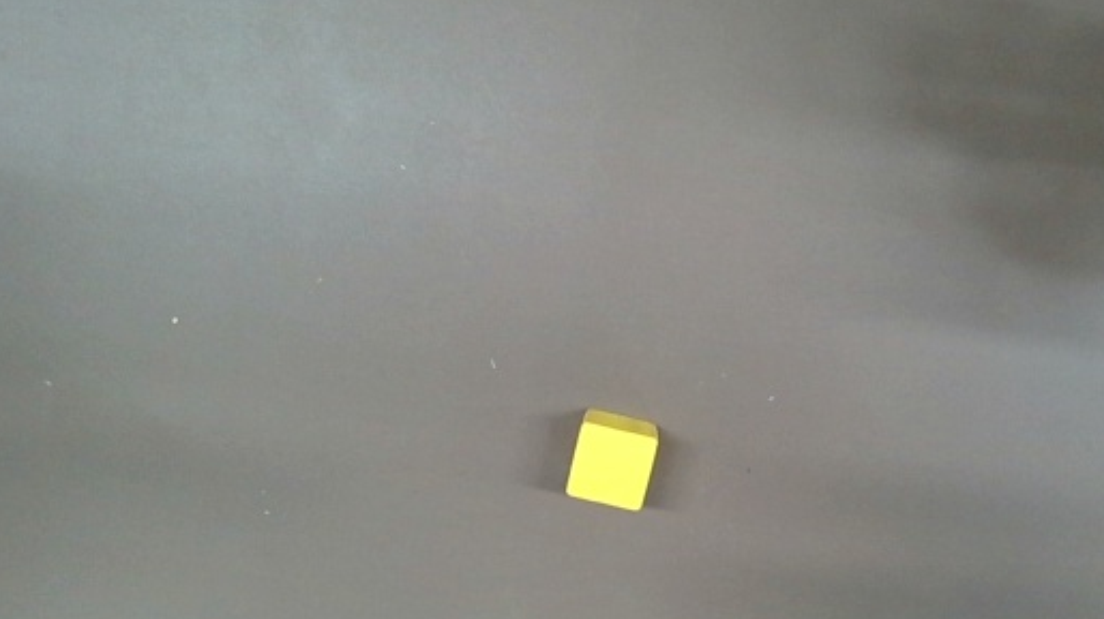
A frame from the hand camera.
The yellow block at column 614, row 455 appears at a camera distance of 53.2cm.
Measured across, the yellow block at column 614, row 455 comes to 4.9cm.
